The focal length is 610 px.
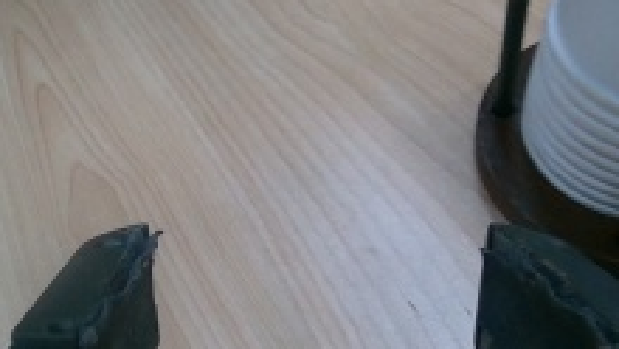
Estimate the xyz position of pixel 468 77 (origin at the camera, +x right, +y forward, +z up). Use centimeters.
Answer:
(6.4, 25.8, 3.9)

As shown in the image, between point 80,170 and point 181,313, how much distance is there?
0.282 ft

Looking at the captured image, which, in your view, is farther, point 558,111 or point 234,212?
point 234,212

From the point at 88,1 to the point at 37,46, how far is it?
3.7 centimetres

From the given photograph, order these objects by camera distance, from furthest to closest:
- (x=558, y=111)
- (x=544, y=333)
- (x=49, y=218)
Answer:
1. (x=49, y=218)
2. (x=558, y=111)
3. (x=544, y=333)

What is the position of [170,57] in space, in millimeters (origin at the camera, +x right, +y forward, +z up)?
(-65, 288, 54)

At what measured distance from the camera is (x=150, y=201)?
23.9 centimetres

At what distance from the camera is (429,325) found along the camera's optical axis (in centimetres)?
19.5

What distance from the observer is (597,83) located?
17.1 cm

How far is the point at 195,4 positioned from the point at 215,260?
14.8cm

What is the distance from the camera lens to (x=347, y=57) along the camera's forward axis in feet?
0.897

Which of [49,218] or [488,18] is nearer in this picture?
[49,218]

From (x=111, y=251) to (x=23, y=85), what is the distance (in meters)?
0.236

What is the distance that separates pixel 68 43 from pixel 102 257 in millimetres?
250

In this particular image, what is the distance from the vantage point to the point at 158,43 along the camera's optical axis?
0.295 meters

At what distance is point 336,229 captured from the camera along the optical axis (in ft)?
0.724

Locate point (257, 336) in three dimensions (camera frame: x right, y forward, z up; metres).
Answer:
(-0.017, 0.200, -0.054)

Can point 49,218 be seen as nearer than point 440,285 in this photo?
No

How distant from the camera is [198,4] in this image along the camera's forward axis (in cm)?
30.9

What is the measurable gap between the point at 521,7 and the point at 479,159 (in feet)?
0.186

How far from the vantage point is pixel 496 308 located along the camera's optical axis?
9.5 centimetres

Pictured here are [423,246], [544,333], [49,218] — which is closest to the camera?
[544,333]

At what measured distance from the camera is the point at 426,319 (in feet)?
0.644
